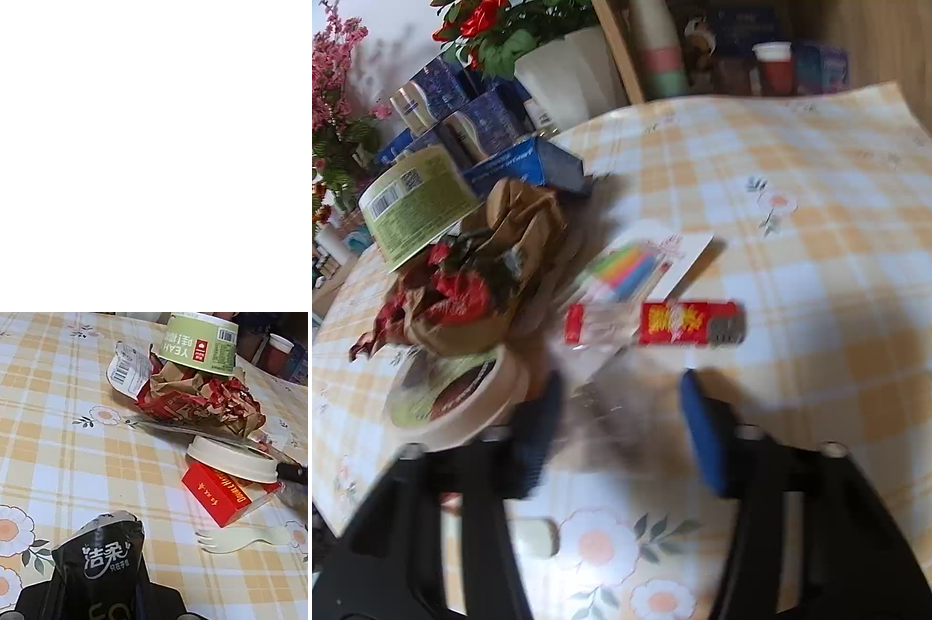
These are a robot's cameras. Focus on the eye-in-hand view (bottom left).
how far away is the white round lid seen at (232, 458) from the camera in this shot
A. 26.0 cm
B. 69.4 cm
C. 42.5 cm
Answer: A. 26.0 cm
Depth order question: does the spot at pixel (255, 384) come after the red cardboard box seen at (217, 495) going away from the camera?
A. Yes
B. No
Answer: A. Yes
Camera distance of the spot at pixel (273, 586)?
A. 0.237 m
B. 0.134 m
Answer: A. 0.237 m
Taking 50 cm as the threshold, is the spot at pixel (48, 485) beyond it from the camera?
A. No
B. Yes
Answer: A. No
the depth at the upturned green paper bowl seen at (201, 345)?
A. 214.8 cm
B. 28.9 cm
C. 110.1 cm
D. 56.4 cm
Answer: B. 28.9 cm
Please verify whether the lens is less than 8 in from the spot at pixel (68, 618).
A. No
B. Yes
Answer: B. Yes
